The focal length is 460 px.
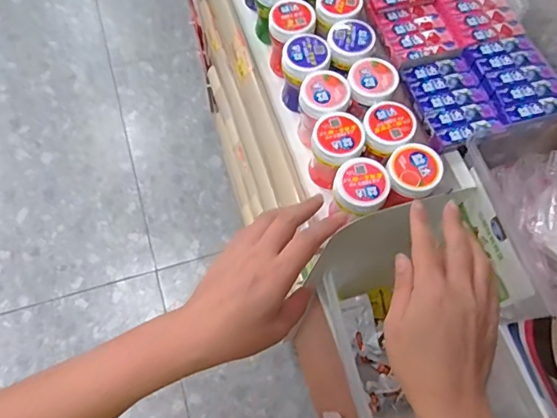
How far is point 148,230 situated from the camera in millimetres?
1426

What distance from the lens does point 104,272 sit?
52.30 inches

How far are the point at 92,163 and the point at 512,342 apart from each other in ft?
4.51

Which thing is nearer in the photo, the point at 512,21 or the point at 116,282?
the point at 512,21

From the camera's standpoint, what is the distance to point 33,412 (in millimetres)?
291

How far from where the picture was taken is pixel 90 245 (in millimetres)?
1375

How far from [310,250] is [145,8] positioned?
174.2 cm

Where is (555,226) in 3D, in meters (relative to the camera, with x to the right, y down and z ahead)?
(0.274, 0.017, 0.461)

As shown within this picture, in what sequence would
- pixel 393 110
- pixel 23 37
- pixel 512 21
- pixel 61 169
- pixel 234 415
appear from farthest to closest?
pixel 23 37
pixel 61 169
pixel 234 415
pixel 512 21
pixel 393 110

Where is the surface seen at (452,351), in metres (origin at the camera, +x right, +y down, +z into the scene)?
(0.118, 0.097, 0.312)

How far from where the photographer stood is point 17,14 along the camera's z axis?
5.973 feet

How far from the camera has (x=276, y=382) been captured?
1230 mm

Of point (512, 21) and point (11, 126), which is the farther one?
point (11, 126)

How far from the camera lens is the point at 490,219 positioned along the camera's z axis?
46.7 cm

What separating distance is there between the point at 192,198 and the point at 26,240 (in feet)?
1.67

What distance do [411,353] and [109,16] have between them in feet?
6.20

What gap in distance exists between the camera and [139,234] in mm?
1416

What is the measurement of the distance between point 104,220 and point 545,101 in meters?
1.25

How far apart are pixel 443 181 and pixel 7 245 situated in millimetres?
1331

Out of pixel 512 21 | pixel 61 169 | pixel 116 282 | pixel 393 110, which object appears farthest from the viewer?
pixel 61 169

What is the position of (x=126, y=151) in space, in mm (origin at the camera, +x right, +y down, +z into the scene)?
(-513, -195, 1536)

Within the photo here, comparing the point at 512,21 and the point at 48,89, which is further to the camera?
the point at 48,89

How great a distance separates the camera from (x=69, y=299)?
4.277ft
